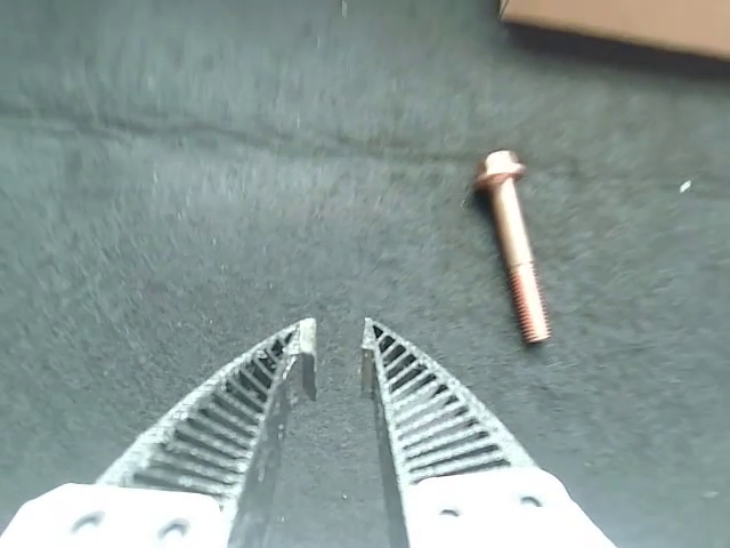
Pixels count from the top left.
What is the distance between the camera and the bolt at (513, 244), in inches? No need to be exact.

9in

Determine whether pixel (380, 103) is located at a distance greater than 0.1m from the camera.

yes

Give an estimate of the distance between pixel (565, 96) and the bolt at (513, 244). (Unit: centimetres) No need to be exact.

9cm

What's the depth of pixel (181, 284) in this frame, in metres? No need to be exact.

0.20m

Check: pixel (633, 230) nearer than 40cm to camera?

yes

